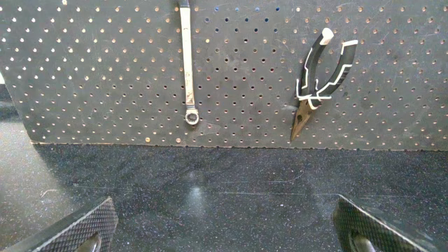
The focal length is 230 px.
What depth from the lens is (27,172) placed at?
337 millimetres

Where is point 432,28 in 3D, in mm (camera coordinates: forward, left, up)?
(290, -275, 126)

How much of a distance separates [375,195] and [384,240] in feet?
0.93

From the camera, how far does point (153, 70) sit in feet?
1.08

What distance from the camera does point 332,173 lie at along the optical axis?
13.01 inches

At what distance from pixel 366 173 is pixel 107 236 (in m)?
0.35

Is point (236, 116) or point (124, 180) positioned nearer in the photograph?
point (124, 180)

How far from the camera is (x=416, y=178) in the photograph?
31.9 centimetres

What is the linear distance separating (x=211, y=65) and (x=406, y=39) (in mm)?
261

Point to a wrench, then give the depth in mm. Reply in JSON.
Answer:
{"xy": [187, 63], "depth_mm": 314}

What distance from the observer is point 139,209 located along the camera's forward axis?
0.28 meters

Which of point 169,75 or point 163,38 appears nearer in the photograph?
point 163,38

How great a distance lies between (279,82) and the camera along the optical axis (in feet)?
1.09

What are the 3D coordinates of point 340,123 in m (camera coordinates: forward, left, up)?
(0.358, -0.192, 0.005)

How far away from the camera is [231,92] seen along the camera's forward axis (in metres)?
0.34

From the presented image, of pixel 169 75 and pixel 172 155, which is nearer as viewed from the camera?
pixel 169 75

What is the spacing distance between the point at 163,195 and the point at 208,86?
0.17m

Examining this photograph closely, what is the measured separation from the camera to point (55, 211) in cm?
27.6
